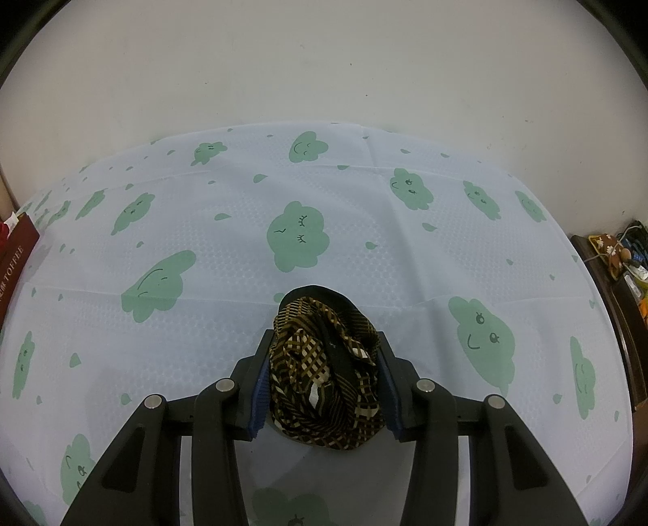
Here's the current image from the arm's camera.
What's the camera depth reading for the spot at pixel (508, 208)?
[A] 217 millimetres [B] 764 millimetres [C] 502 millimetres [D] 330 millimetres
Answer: A
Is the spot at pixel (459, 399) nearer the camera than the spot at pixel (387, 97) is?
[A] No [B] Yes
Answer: B
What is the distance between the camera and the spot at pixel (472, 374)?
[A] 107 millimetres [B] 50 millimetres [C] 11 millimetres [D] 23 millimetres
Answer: A
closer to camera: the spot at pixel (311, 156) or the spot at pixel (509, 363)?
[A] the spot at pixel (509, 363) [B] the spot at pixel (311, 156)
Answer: A
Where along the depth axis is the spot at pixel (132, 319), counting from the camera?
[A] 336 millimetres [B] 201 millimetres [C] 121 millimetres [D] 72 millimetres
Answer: C
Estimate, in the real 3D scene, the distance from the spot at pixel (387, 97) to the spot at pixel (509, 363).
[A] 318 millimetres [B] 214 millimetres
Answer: A
